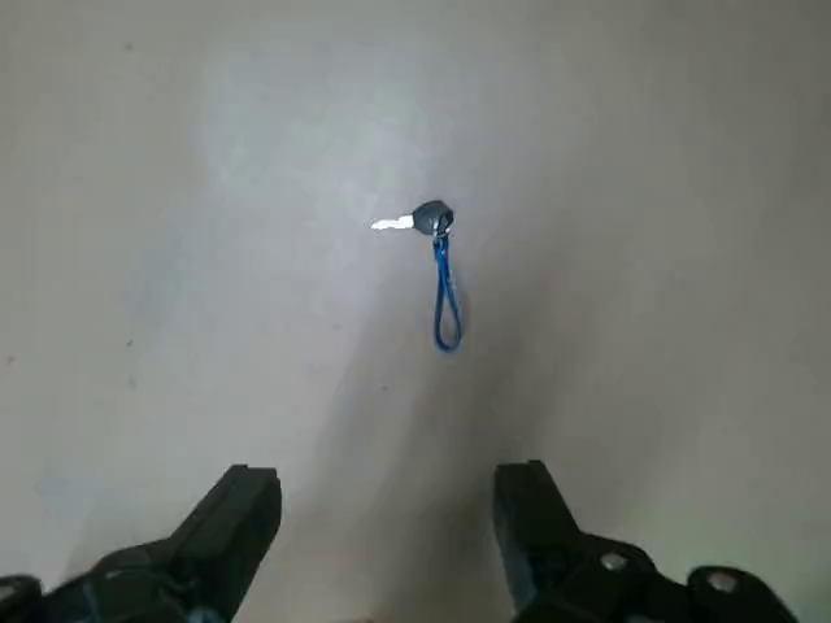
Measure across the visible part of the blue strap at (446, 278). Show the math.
Physical size ≈ 10.1 cm
Edges: (446, 235), (448, 352)
Size in the image = sqrt((448 - 446)^2 + (352 - 235)^2) = 117 px
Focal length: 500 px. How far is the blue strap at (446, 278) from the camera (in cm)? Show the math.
Depth = focal length * physical size / size in the image = 500 * 10.1 / 117 = 43.2 cm
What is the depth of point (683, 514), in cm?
47.9
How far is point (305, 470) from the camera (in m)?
0.456
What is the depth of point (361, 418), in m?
0.449
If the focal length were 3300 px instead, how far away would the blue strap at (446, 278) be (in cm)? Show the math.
Depth = focal length * physical size / size in the image = 3300 * 10.1 / 117 = 284.9 cm
